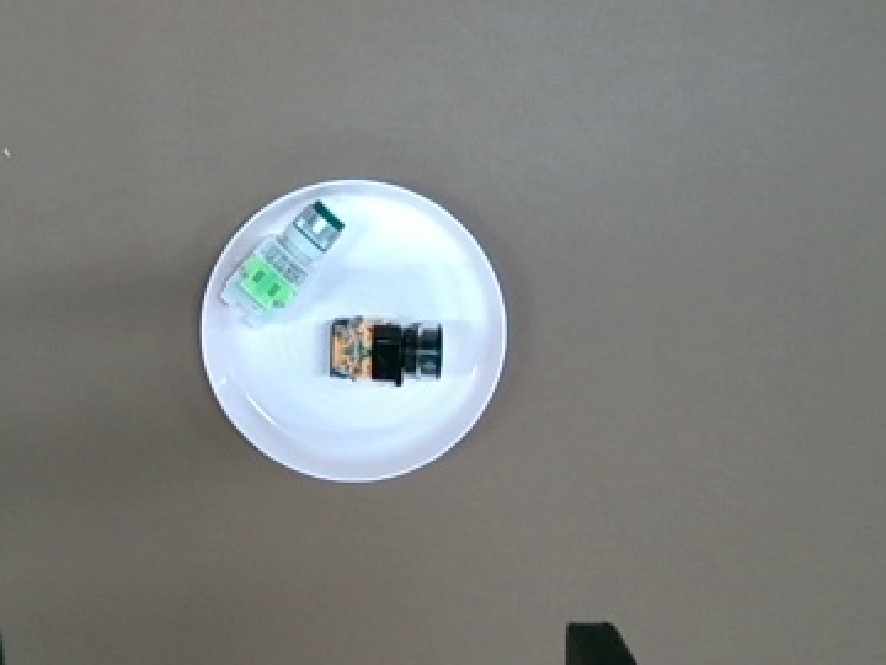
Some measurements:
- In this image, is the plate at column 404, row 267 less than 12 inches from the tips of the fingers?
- no
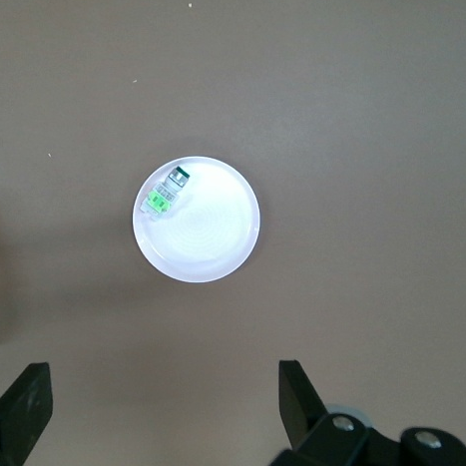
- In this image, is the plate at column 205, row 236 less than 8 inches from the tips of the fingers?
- no
